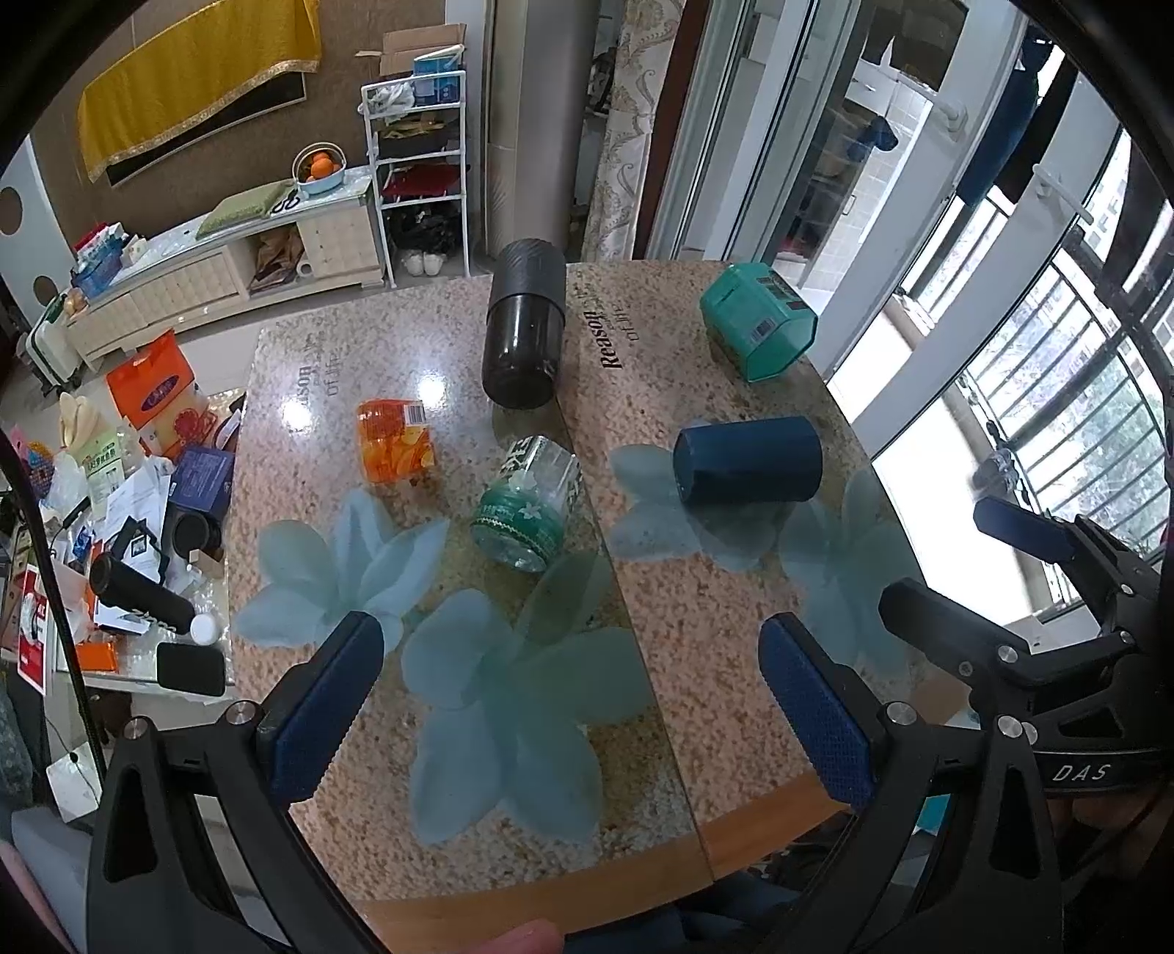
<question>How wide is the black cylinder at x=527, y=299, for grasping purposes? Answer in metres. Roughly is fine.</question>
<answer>0.07 meters</answer>
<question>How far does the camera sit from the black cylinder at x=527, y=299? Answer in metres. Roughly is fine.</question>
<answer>0.38 meters</answer>
